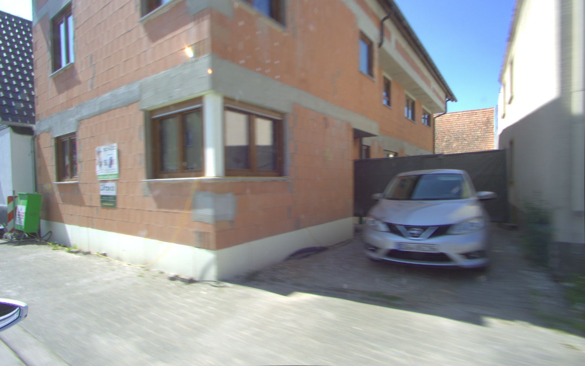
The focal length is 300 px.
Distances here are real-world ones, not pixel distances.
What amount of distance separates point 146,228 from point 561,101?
6732mm

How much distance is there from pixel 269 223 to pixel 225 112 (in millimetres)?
2015

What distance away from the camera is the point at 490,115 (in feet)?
112

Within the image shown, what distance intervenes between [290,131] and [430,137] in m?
17.1

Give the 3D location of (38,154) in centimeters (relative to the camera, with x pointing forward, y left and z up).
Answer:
(945, 805, 104)

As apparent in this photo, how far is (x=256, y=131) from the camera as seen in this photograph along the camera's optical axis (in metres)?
5.40

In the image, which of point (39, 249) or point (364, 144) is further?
point (364, 144)

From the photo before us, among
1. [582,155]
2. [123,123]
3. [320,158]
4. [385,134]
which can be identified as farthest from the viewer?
[385,134]

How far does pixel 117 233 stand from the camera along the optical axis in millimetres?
6159

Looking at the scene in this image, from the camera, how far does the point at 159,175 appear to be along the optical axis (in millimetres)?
5463

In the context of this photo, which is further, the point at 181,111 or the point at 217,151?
the point at 181,111

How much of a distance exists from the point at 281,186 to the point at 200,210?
1.69 metres

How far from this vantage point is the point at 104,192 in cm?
640

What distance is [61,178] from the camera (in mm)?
8175

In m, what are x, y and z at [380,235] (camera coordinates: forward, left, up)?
(4.43, -1.29, -0.67)

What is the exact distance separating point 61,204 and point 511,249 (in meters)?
10.6

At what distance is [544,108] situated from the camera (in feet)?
16.4

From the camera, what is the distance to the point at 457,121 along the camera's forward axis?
35.8 m

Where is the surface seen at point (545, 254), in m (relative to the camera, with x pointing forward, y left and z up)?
(4.29, -3.63, -0.91)

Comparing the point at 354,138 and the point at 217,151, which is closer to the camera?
the point at 217,151

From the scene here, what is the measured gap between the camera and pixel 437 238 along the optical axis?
3.99m

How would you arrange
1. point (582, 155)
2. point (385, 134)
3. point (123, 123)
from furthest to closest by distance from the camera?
point (385, 134) > point (123, 123) > point (582, 155)

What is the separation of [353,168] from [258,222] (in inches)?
158
